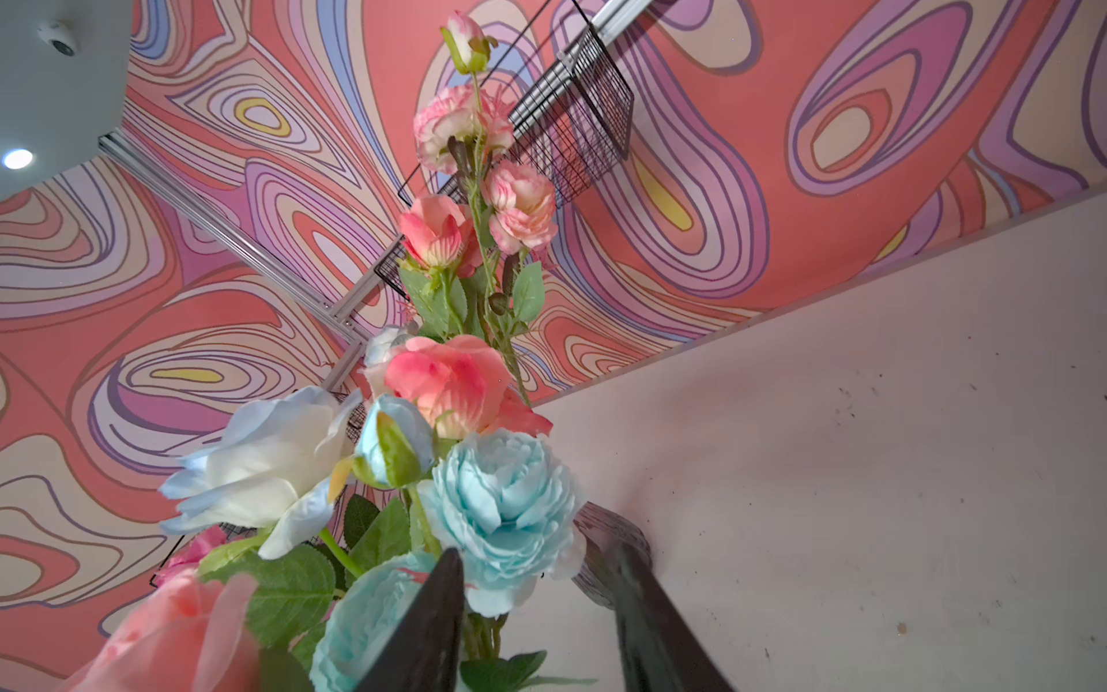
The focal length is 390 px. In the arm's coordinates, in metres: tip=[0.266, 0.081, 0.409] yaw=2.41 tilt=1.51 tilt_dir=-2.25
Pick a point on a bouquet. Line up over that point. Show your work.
Bouquet: at (271, 606)
Where the gripper would land: below the image
Offset right in the image: about -0.168 m
Offset up in the image: about 0.047 m
Image right, in the arm's axes = (cos(yaw), sin(yaw)) = (cos(2.41), sin(2.41)) = (-0.744, 0.668)
Image up, in the arm's axes = (-sin(yaw), cos(yaw)) = (-0.668, -0.744)
Move = offset right * image right + offset up * image up = -0.168 * (-0.744, 0.668) + 0.047 * (-0.668, -0.744) = (0.094, -0.147) m
Target = tip + move = (0.266, 0.081) + (0.094, -0.147) = (0.360, -0.066) m
Length of the move = sqrt(0.094^2 + (-0.147)^2) = 0.174 m
Lined up to begin with (within 0.02 m)? 0.174 >= 0.02, so no
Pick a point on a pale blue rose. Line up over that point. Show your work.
Pale blue rose: at (501, 496)
Where the gripper would land: below the image
Offset right in the image: about -0.030 m
Offset up in the image: about 0.047 m
Image right, in the arm's axes = (cos(yaw), sin(yaw)) = (cos(2.41), sin(2.41)) = (-0.744, 0.668)
Image up, in the arm's axes = (-sin(yaw), cos(yaw)) = (-0.668, -0.744)
Move = offset right * image right + offset up * image up = -0.030 * (-0.744, 0.668) + 0.047 * (-0.668, -0.744) = (-0.009, -0.055) m
Target = tip + move = (0.266, 0.081) + (-0.009, -0.055) = (0.257, 0.026) m
Length of the move = sqrt((-0.009)^2 + (-0.055)^2) = 0.056 m
Lined up to begin with (within 0.02 m)? 0.056 >= 0.02, so no
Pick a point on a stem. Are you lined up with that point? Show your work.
Stem: at (340, 553)
Where the gripper would land: below the image
Offset right in the image: about -0.141 m
Offset up in the image: about 0.067 m
Image right, in the arm's axes = (cos(yaw), sin(yaw)) = (cos(2.41), sin(2.41)) = (-0.744, 0.668)
Image up, in the arm's axes = (-sin(yaw), cos(yaw)) = (-0.668, -0.744)
Move = offset right * image right + offset up * image up = -0.141 * (-0.744, 0.668) + 0.067 * (-0.668, -0.744) = (0.060, -0.144) m
Target = tip + move = (0.266, 0.081) + (0.060, -0.144) = (0.326, -0.063) m
Length of the move = sqrt(0.060^2 + (-0.144)^2) = 0.156 m
Lined up (within 0.02 m)? 0.156 >= 0.02, so no
